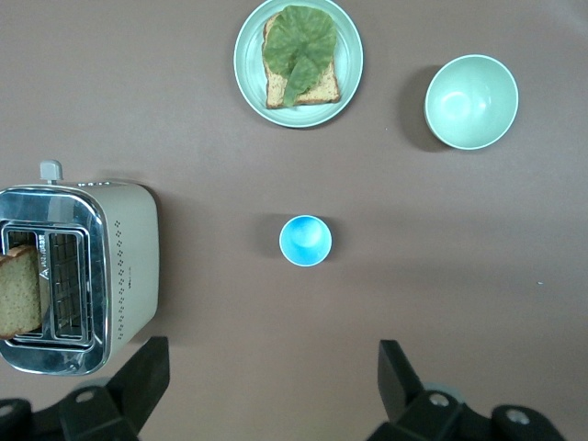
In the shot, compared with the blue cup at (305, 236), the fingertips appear lower.
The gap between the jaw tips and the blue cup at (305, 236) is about 0.440 meters.
